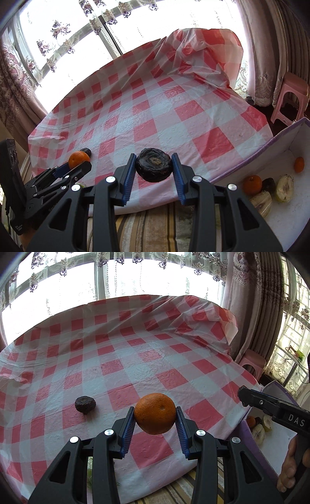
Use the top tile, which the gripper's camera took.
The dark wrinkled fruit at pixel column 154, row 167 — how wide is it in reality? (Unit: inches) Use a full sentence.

In reality, the dark wrinkled fruit at pixel column 154, row 167 is 1.4 inches wide.

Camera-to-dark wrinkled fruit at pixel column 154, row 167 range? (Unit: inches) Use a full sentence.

The distance between the lens and the dark wrinkled fruit at pixel column 154, row 167 is 3.9 inches.

